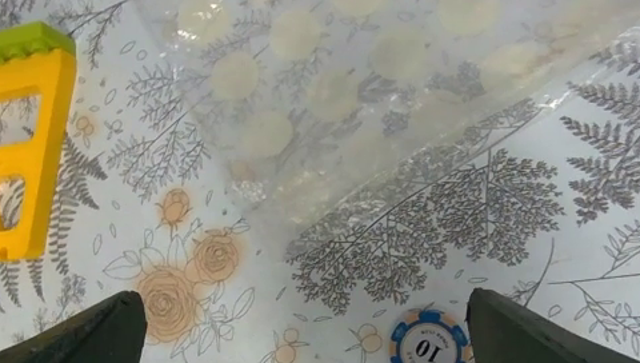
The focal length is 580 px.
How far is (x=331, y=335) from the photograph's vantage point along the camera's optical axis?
0.301 meters

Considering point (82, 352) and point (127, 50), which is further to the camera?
point (127, 50)

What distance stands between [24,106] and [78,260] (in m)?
0.108

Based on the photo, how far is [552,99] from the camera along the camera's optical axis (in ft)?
0.968

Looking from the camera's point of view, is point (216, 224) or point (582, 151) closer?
point (582, 151)

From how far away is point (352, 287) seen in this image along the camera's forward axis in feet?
0.994

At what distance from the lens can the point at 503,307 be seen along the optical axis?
5.13 inches

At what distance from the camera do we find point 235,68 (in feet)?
1.112

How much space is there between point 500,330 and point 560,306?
0.566 ft

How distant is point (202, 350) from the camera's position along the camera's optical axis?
0.317m

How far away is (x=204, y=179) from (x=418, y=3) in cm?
15.2

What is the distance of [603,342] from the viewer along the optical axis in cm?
27.1

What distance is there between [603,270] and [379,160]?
12.3 centimetres

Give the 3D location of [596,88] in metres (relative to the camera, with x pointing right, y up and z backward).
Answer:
(0.136, 0.045, -0.291)

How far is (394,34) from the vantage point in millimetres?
320

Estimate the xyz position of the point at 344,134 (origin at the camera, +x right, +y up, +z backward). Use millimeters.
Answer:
(13, 25, -318)

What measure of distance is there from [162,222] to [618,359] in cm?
27.3

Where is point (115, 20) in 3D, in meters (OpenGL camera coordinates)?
(-0.127, 0.099, -0.363)

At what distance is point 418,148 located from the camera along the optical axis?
0.307 m

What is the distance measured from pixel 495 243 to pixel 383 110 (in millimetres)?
91

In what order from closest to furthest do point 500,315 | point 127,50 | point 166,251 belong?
1. point 500,315
2. point 166,251
3. point 127,50

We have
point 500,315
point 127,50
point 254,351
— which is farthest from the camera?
point 127,50

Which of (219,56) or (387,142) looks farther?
(219,56)
